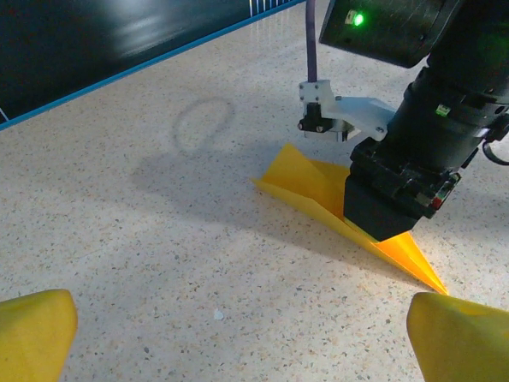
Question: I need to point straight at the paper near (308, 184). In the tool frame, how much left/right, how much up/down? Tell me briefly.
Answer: The gripper should go 6.9 cm right and 7.9 cm down.

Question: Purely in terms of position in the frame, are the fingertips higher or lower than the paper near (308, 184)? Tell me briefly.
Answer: In the frame, the fingertips appear lower than the paper near (308, 184).

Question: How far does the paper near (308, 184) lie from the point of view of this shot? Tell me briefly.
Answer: 34.2 cm.

